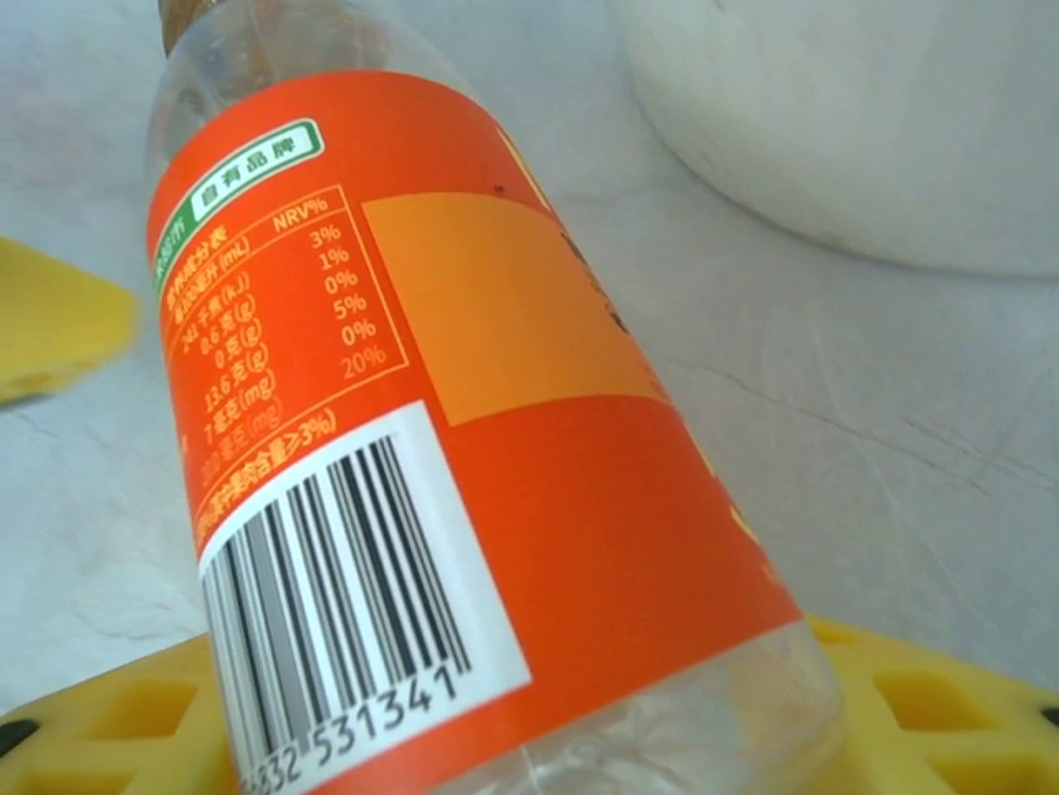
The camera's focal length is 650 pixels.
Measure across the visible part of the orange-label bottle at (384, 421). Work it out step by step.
Physical size ~ 4.7 cm
Endpoints: (190, 511), (616, 315)
Apparent size = sqrt((616 - 190)**2 + (511 - 315)**2) = 469 px
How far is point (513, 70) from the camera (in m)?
0.226
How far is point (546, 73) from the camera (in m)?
0.220
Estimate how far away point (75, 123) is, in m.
0.318
